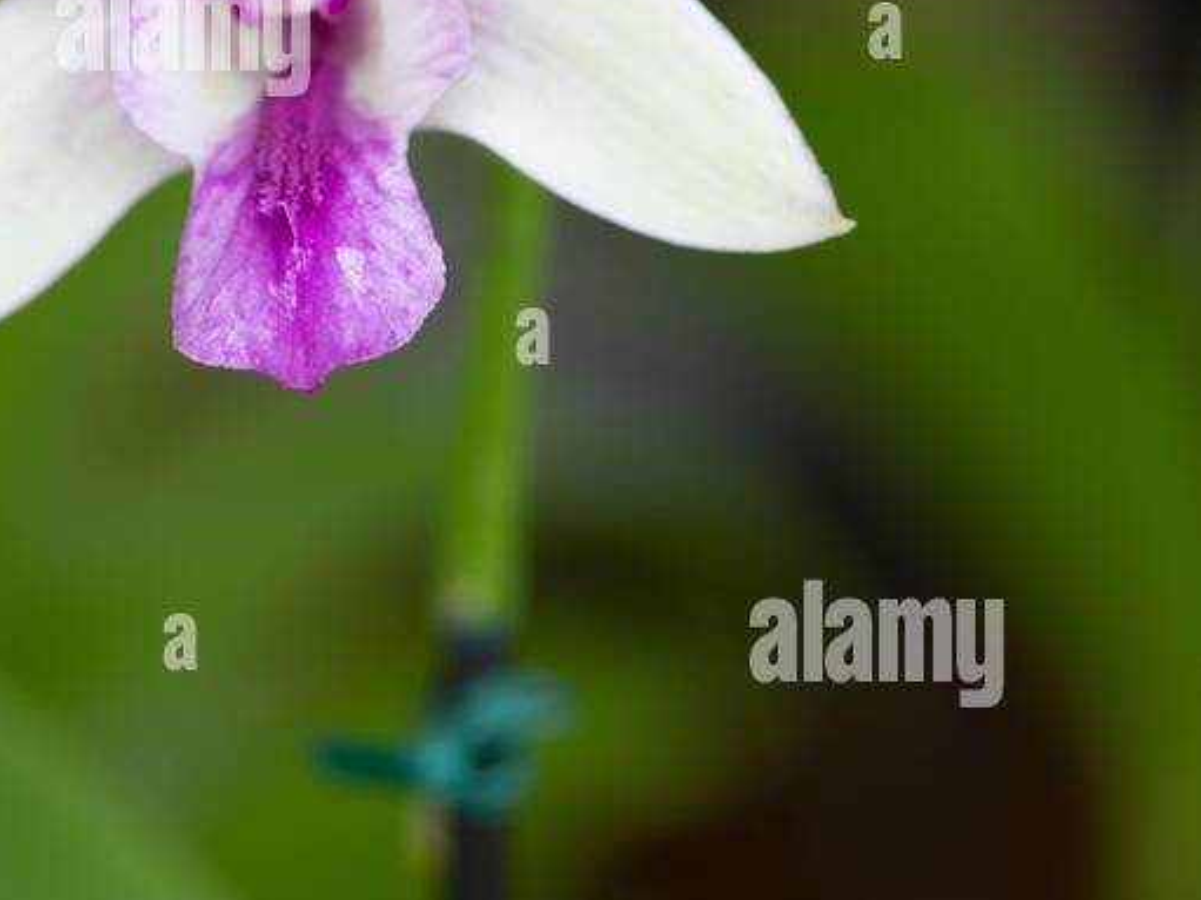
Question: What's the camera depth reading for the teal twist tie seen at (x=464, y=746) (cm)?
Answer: 28.1 centimeters

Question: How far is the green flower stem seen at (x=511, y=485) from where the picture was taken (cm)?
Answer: 28.3 centimeters

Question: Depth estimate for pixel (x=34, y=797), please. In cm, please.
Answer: 29.6 centimeters

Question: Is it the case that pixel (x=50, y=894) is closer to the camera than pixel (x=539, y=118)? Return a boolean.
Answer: False

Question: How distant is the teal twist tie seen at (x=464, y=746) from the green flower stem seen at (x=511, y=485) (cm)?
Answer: 1.6 centimeters

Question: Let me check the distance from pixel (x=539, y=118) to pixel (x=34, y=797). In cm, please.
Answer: 6.8 centimeters

